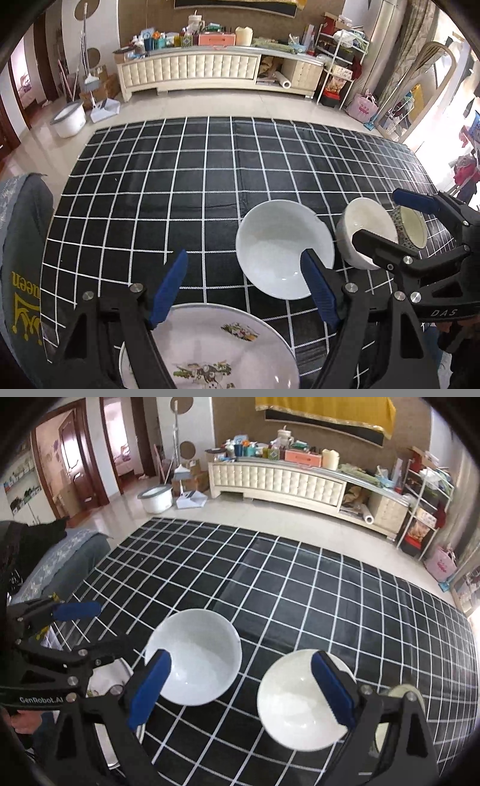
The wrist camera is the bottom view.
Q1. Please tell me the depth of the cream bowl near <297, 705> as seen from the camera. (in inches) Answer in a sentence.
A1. The cream bowl near <297, 705> sits 7.6 inches from the camera.

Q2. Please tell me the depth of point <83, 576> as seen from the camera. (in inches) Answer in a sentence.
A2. Point <83, 576> sits 19.5 inches from the camera.

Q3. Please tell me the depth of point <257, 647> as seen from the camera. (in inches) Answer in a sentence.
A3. Point <257, 647> sits 9.7 inches from the camera.

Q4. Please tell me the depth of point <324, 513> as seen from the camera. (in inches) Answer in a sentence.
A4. Point <324, 513> sits 52.0 inches from the camera.

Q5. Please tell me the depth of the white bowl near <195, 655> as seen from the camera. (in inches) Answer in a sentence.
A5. The white bowl near <195, 655> sits 8.8 inches from the camera.

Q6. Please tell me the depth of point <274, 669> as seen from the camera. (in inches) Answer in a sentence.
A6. Point <274, 669> sits 6.9 inches from the camera.

